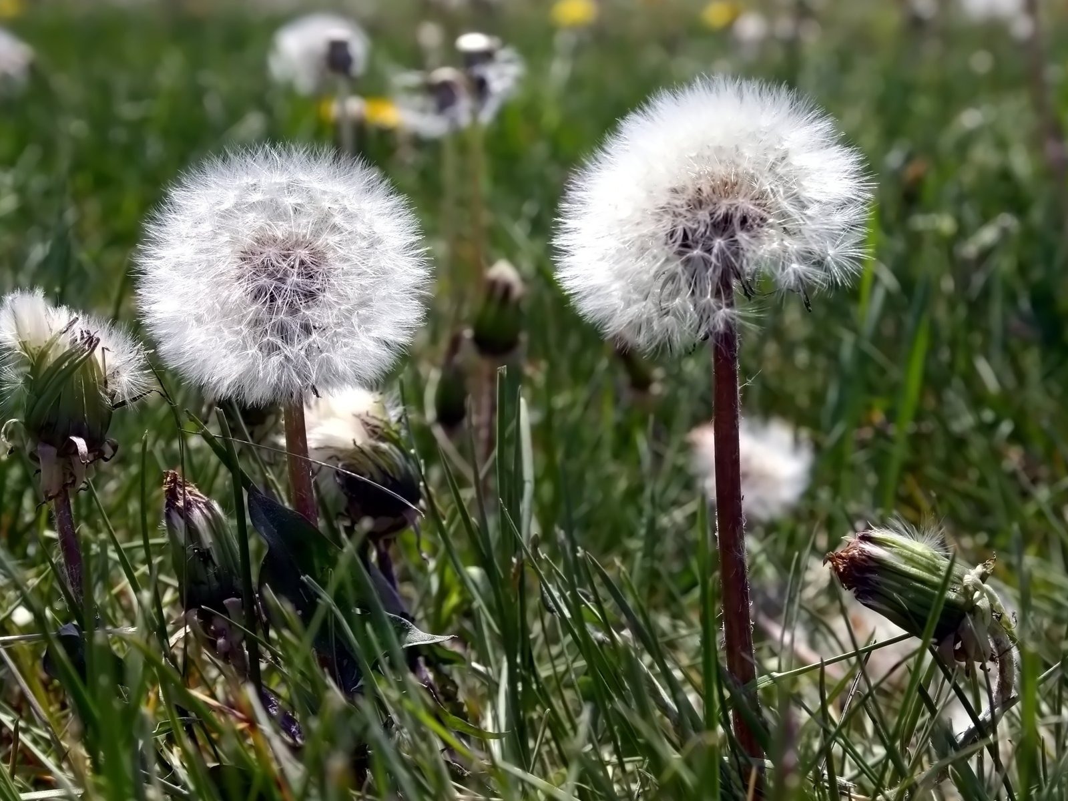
Question: Okay, and how long is the dandelion stem at (734, 524), in cm?
Answer: 7.0 centimeters

Question: Quick check: width of the dandelion stem at (734, 524), in cm?
Answer: 0.4 centimeters

Question: Find the distance between the dandelion stem at (734, 524) and the camera. I need it in cm.
Answer: 27.6 centimeters

